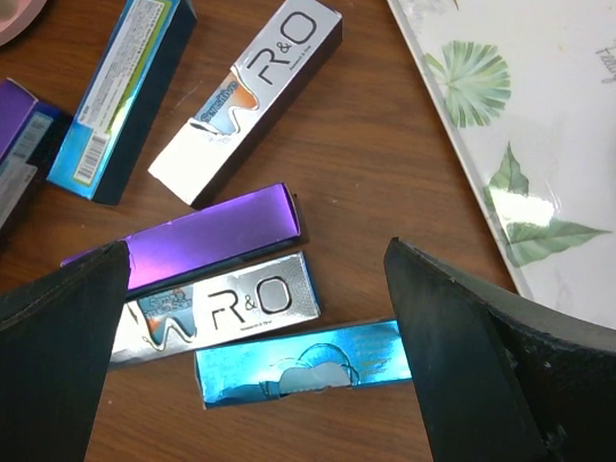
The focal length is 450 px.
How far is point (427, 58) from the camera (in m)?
0.35
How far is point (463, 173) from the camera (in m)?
0.34
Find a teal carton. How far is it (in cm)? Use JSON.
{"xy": [103, 145], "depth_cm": 36.4}
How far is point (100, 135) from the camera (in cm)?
36.6
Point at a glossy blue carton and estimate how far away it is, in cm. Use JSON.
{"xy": [356, 356], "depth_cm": 29.4}
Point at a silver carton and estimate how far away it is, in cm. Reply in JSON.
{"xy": [257, 299], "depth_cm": 32.0}
